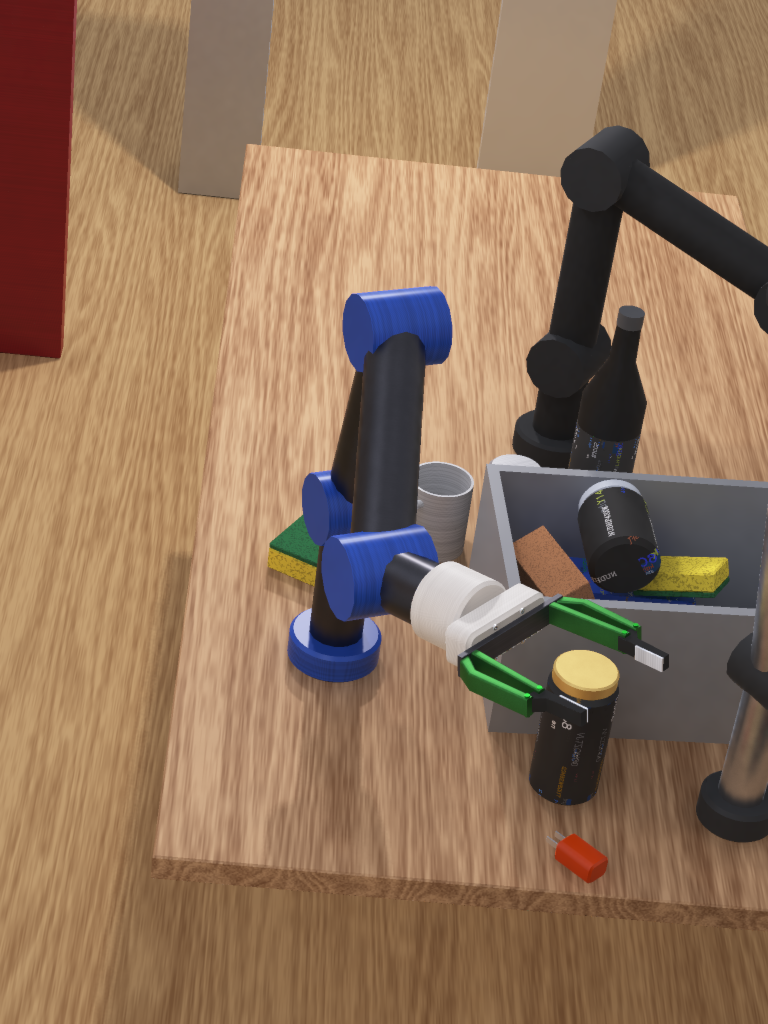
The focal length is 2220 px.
<question>The sponge at (688, 577) is how far from the camera, in m? Just the number.</question>
<answer>2.39</answer>
<question>What's the depth to the point at (684, 726), in m? Just the number.</question>
<answer>2.35</answer>
<question>Give the depth of the charger at (579, 857) relative to the camera. Use m. Just the number.</question>
<answer>2.16</answer>
<question>Need depth of the point at (582, 925) from the camera. Use m. Just the number.</question>
<answer>3.01</answer>
<question>Find the distance between the jar at (567, 744) and the camera. Use m. Just the number.</question>
<answer>2.21</answer>
<question>Looking at this photo, what's the depth of the point at (733, 756), in m? Just the number.</question>
<answer>2.21</answer>
<question>In terms of distance from the camera, does the point at (215, 335) exceed the point at (682, 442)?</question>
<answer>yep</answer>
<question>depth check: the point at (424, 284) beyond the point at (733, 525)?</question>
<answer>yep</answer>
